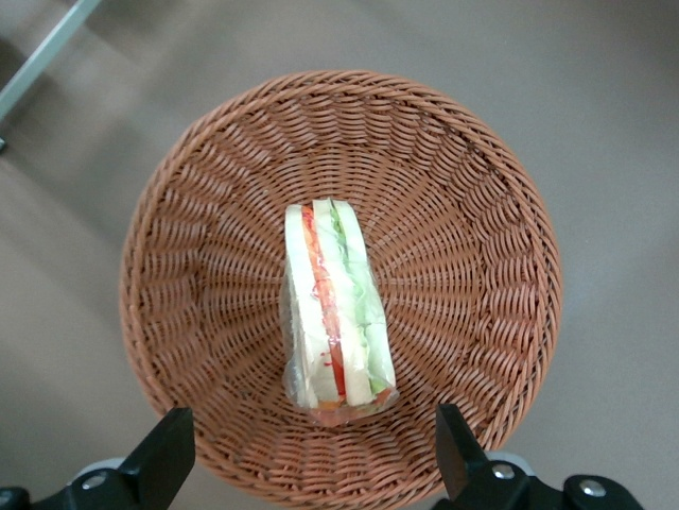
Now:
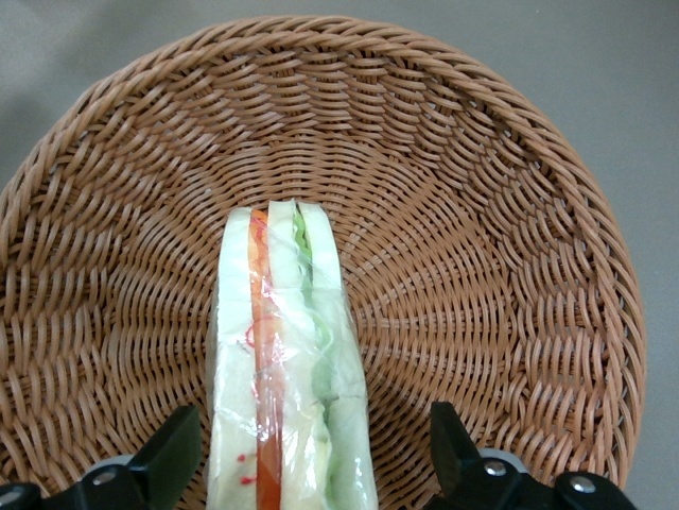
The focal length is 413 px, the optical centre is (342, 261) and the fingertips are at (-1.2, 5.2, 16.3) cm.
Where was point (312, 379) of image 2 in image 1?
[355, 314]
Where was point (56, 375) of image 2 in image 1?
[175, 321]
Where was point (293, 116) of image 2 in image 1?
[324, 135]
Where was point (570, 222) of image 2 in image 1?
[517, 212]
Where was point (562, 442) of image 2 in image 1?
[510, 355]
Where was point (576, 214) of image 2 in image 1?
[520, 207]
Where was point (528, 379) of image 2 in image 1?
[492, 317]
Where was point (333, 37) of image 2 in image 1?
[356, 88]
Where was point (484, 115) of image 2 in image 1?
[460, 138]
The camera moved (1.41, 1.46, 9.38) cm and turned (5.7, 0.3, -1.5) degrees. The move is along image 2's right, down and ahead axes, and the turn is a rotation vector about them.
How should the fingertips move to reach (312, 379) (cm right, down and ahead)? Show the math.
Match in image 1: (355, 314)
Lens distortion: small
With the camera's turn undone = (355, 314) rotated by (-5.7, -0.3, 1.5) degrees = (351, 357)
Parallax in x = 351 − 312 = 39 px
Pixels from centre = 351 − 342 = 9 px
Depth = (focal length × move right − pixels from centre × move ahead) / parallax = (413 × 1.41 − 9 × 9.38) / 39 = (582.33 − 84.42) / 39 = 497.91 / 39 = 12.8 cm
Right of the camera = (x − centre x) × depth / focal length = (312 − 342) × 12.8 / 413 = -0.9 cm
Down from the camera = (y − centre y) × depth / focal length = (379 − 261) × 12.8 / 413 = 3.7 cm
Offset = (right, down, depth) − fingertips = (-0.9, 3.7, 12.8) − (-1.2, 5.2, 16.3) = (0.3, -1.5, -3.5) cm
Would the fingertips close on that exact spot? no
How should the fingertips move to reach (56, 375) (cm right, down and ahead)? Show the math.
Match in image 1: (175, 321)
Lens distortion: small
With the camera's turn undone = (175, 321) rotated by (-5.7, -0.3, 1.5) degrees = (167, 359)
Parallax in x = 167 − 56 = 111 px
Pixels from centre = 167 − 342 = -175 px
Depth = (focal length × move right − pixels from centre × move ahead) / parallax = (413 × 1.41 − (-175) × 9.38) / 111 = (582.33 − (-1641.5)) / 111 = 2223.83 / 111 = 20.0 cm
Right of the camera ≈ -14.0 cm
Down from the camera ≈ 5.6 cm
Offset = (right, down, depth) − fingertips = (-14.0, 5.6, 20.0) − (-1.2, 5.2, 16.3) = (-12.8, 0.4, 3.7) cm
Would the fingertips close on that exact spot? no
